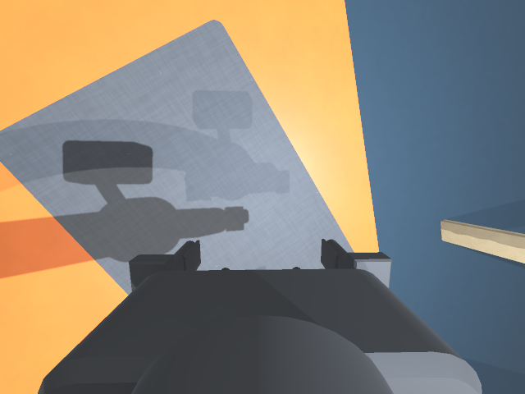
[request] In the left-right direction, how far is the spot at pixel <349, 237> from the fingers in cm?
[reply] right: 14.9
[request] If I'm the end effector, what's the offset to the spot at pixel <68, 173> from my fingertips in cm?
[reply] left: 22.3, then up: 5.4, then forward: 9.6
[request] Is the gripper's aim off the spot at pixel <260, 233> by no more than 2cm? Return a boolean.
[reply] False
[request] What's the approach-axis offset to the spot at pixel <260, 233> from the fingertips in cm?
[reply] 14.5
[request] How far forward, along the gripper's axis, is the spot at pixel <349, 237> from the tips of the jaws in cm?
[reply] 17.9
